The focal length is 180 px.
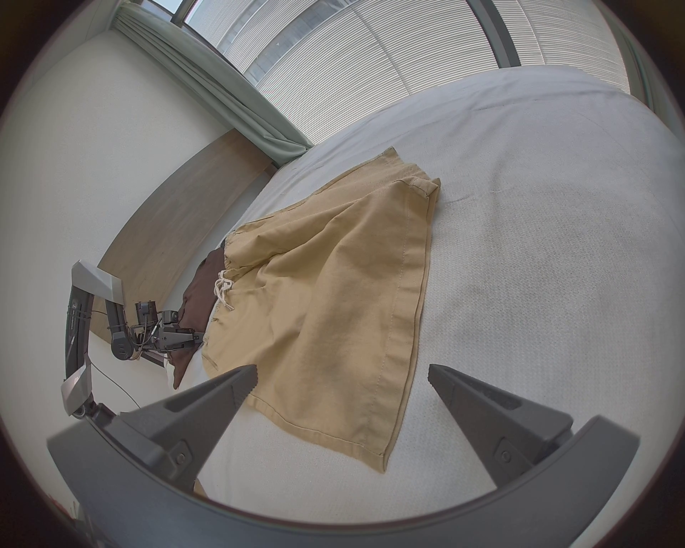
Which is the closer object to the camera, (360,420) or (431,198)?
(360,420)

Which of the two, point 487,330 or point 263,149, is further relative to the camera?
point 263,149

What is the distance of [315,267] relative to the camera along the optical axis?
0.234 m

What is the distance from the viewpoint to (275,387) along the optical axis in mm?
168

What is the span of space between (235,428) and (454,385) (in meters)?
0.251

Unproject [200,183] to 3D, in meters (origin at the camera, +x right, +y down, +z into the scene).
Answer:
(-0.820, -0.527, 0.841)

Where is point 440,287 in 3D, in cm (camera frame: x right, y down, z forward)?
(7.7, 1.0, 13.5)

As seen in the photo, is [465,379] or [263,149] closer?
[465,379]

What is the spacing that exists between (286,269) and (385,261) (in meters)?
0.161

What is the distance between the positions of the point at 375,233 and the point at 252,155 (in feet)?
4.542

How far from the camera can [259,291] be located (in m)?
0.302

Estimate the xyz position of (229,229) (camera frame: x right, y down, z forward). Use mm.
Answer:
(-667, -270, 980)

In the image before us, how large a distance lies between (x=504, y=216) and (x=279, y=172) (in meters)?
1.306

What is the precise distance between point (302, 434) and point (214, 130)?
159.8 cm

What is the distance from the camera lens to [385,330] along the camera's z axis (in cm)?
14.2

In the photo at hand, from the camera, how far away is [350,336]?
0.151m

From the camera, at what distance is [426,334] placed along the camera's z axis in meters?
0.123

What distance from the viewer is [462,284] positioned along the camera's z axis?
0.125 m

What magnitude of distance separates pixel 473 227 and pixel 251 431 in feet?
1.008

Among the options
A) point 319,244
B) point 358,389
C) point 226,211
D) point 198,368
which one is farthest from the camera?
point 226,211

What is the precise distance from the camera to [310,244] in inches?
9.28

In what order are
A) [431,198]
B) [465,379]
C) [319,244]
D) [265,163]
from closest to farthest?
[465,379] → [431,198] → [319,244] → [265,163]

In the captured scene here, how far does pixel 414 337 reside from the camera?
0.417ft
